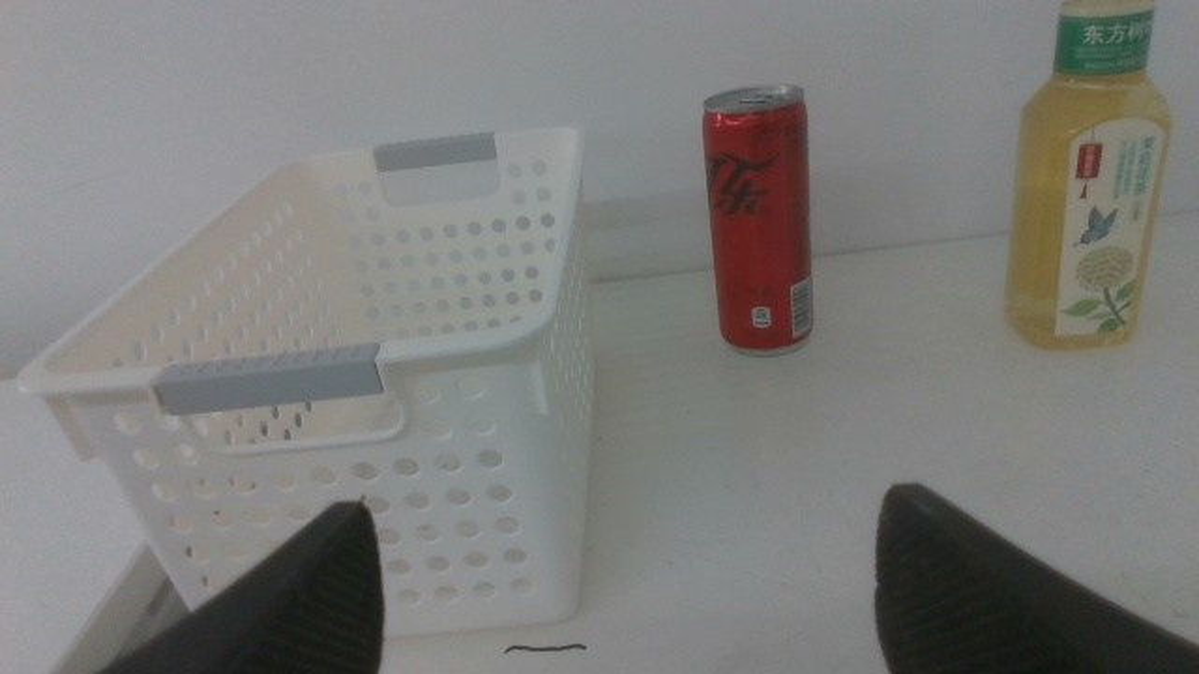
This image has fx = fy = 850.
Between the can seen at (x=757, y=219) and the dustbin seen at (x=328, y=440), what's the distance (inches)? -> 10.6
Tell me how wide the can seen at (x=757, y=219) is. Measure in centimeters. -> 5.3
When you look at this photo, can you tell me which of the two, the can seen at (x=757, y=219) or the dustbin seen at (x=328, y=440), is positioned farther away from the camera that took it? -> can
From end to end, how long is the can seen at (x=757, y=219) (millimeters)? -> 151
